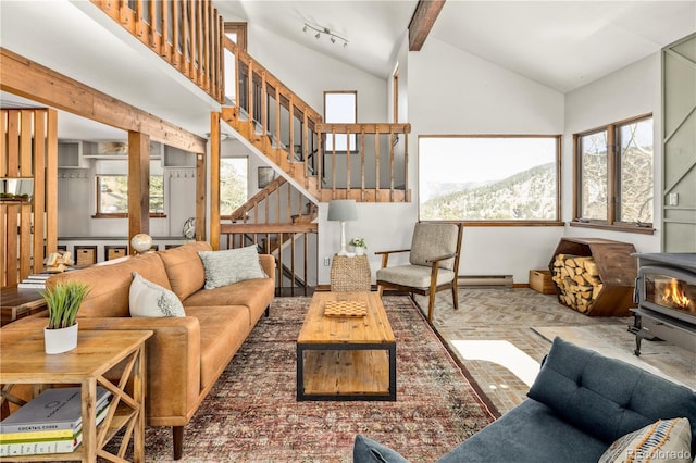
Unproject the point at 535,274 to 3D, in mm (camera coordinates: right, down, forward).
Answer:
(2689, 616, 5645)

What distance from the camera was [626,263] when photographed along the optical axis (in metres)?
4.27

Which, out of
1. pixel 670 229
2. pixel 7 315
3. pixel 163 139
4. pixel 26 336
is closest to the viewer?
pixel 26 336

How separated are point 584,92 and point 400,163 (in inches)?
107

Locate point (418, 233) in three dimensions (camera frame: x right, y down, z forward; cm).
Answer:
(91, 2, 512)

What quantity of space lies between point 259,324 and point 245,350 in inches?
27.2

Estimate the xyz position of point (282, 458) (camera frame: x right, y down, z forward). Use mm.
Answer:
(-321, 1106, 1921)

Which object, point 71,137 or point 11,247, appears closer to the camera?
point 11,247

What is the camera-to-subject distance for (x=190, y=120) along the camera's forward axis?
5.49 meters

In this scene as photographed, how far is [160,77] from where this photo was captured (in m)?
3.69

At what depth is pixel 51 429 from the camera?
157 centimetres

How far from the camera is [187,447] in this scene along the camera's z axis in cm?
201

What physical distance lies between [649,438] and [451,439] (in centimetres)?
114

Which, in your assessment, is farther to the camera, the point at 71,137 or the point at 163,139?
the point at 71,137

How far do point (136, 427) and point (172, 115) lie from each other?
14.4 ft

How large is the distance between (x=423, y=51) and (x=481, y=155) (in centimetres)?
173

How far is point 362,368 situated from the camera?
112 inches

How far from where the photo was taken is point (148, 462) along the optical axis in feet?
6.20

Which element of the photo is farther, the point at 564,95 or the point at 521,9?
the point at 564,95

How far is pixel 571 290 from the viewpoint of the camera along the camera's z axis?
4.69m

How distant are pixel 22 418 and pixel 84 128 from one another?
5.74 metres

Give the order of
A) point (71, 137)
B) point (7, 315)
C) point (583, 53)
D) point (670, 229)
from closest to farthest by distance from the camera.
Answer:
point (7, 315)
point (670, 229)
point (583, 53)
point (71, 137)

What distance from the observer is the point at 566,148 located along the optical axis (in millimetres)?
5723
